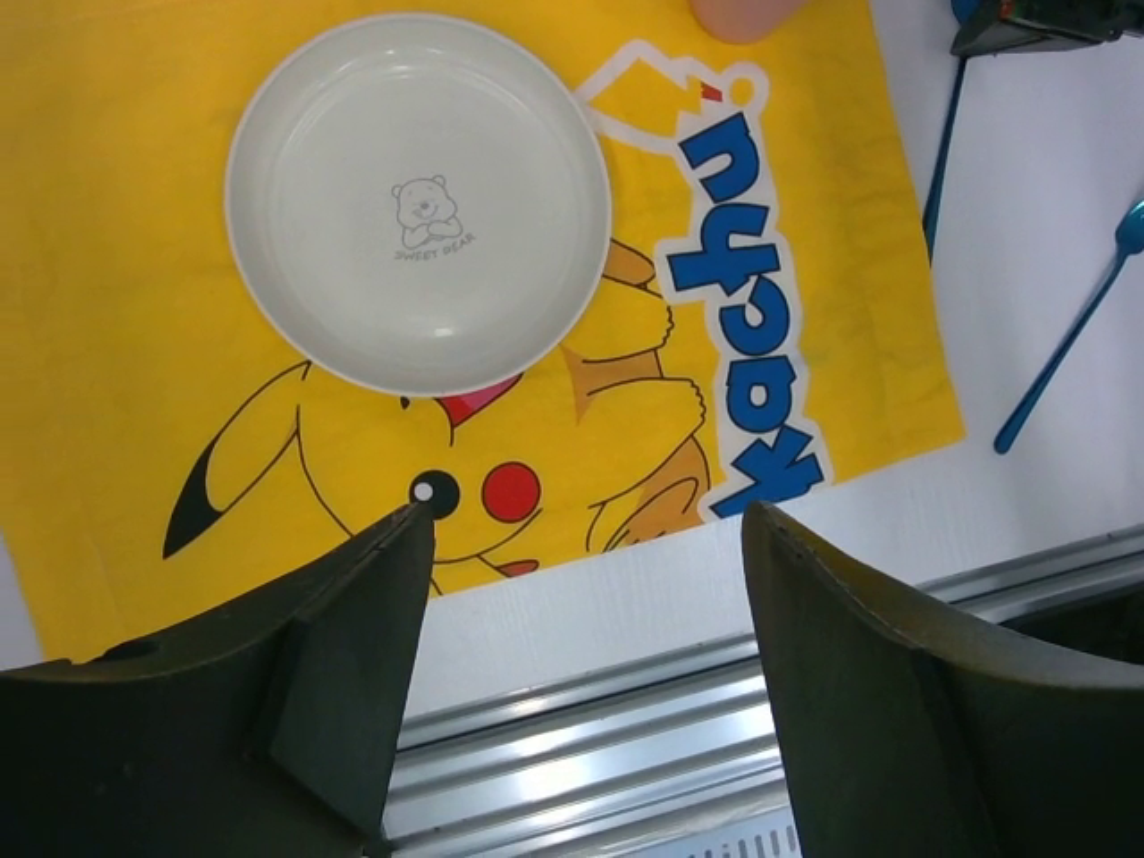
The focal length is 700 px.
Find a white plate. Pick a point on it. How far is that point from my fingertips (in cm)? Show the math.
Where the fingertips would meet: at (585, 520), depth ≈ 14.9 cm
White plate: at (419, 201), depth ≈ 38.4 cm
Ahead = object depth − fingertip depth = 38.4 − 14.9 = 23.5 cm
Right of the fingertips ≈ -9.0 cm
Down from the fingertips ≈ -14.6 cm
Distance = √(ahead² + right² + down²) = √(23.5² + (-9.0)² + (-14.6)²) = 29.1 cm
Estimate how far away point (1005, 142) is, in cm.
43.7
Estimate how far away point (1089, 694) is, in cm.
4.6
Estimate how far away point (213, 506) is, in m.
0.381
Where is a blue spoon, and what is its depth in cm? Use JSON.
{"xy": [1039, 385], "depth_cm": 44.9}
